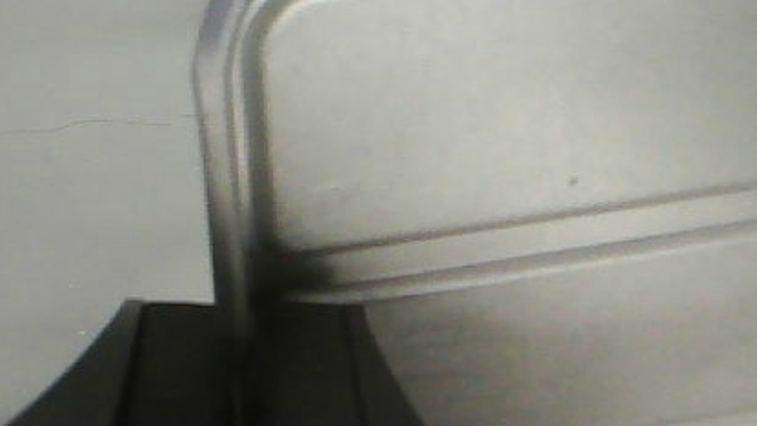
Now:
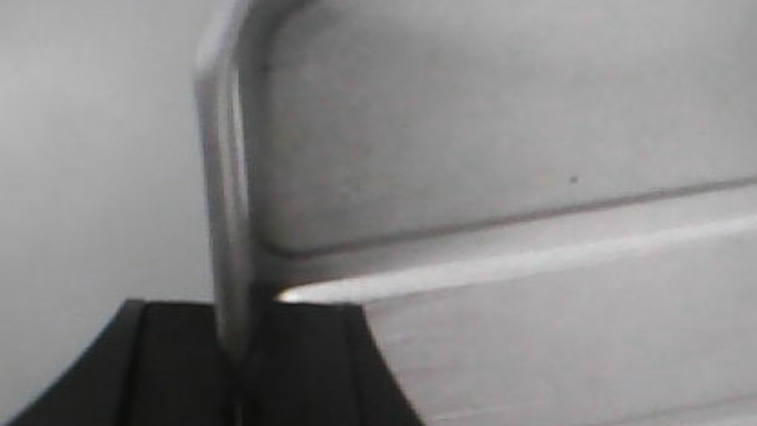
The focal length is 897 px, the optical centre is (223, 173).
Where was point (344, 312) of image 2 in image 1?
[345, 313]
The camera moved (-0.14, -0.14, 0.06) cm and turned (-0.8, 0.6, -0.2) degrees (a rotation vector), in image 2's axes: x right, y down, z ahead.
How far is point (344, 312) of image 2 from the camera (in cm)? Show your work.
In image 1: (345, 313)
Lens distortion: small
With the camera's turn undone = (345, 313) rotated by (0.8, -0.6, 0.2) degrees = (335, 300)
Parallax in y = 300 − 312 = -12 px
Pixels from centre = 300 − 173 = 127 px
Depth = (focal length × move down − pixels from centre × move ahead) / parallax = (897 × (-0.14) − 127 × 0.06) / (-12) = (-125.58 − 7.62) / (-12) = -133.2 / (-12) = 11.1 cm
